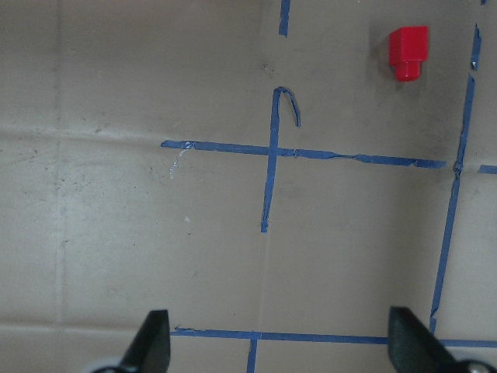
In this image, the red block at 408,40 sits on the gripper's right.
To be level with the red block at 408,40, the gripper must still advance 10 in.
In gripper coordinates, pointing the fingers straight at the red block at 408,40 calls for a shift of 6 in to the right and 8 in up.
